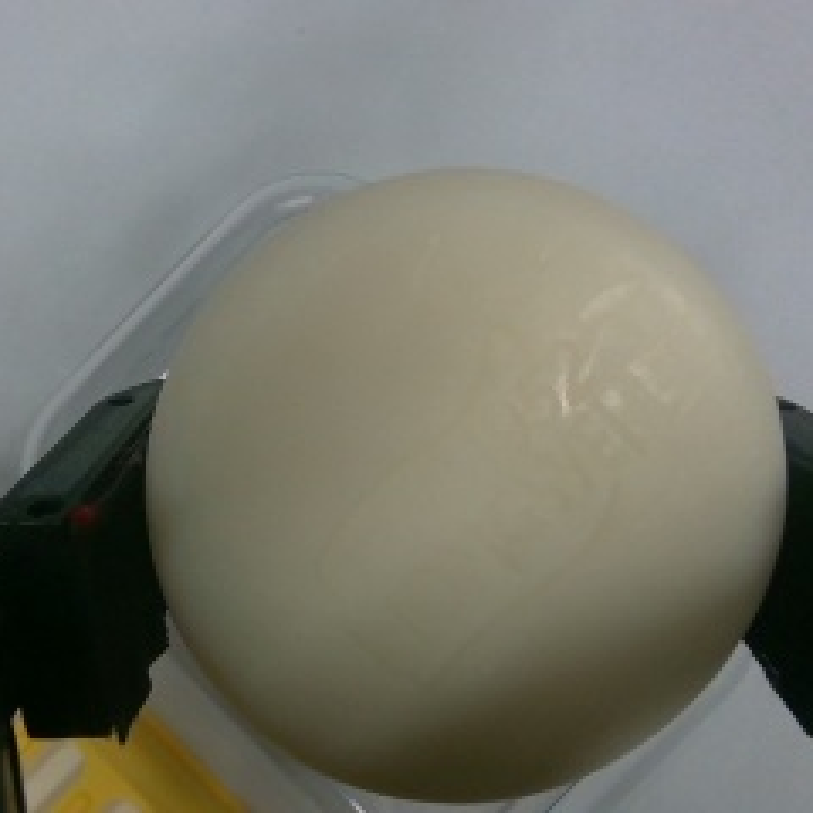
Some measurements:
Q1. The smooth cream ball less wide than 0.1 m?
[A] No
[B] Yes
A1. B

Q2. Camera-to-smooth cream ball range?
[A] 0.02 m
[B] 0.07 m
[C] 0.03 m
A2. B

